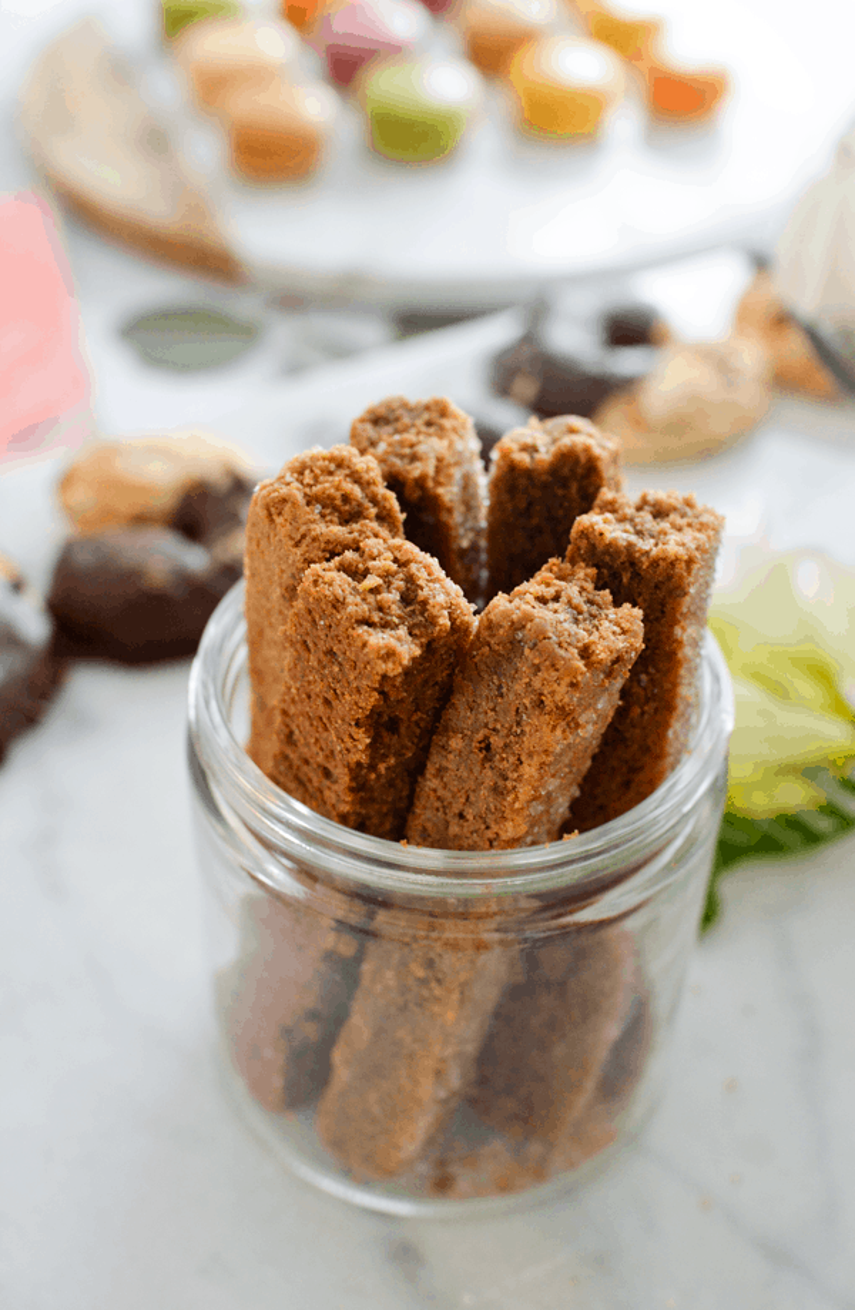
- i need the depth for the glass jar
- about 276 millimetres
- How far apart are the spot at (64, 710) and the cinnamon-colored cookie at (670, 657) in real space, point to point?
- about 169 millimetres
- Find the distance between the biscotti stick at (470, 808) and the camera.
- about 265 millimetres
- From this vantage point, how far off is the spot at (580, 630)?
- about 247 millimetres
